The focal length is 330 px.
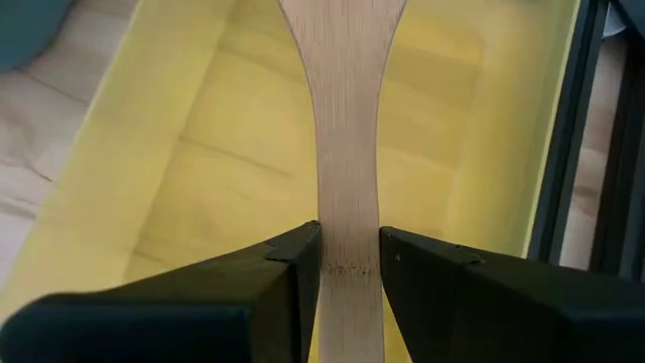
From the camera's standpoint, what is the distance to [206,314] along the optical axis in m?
0.03

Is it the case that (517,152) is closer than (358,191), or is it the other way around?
(358,191)

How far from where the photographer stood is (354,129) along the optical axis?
0.11 metres

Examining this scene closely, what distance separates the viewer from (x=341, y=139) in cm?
10.6

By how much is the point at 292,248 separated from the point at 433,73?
183mm

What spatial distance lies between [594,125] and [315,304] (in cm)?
23.4

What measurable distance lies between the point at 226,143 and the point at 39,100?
0.376 feet

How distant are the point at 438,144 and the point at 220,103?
13.8cm

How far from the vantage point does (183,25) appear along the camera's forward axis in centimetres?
20.7

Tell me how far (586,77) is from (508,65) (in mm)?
49

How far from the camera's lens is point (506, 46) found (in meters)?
0.22

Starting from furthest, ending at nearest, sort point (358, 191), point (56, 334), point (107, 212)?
point (107, 212) > point (358, 191) > point (56, 334)

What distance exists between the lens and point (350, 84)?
0.11m

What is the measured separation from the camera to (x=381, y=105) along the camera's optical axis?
20.4cm

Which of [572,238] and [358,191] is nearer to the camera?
[358,191]

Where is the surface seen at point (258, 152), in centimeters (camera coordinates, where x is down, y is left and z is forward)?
(-1.8, 3.9, 19.6)

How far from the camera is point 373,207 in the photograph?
0.10 metres

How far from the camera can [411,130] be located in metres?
0.20

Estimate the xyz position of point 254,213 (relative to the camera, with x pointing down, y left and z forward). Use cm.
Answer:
(1.8, 4.0, 19.0)

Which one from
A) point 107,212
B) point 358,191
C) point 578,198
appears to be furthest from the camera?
point 578,198

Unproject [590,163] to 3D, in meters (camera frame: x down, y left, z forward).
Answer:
(-0.013, -0.174, 0.210)

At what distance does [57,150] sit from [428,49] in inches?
9.32

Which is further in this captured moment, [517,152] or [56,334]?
[517,152]
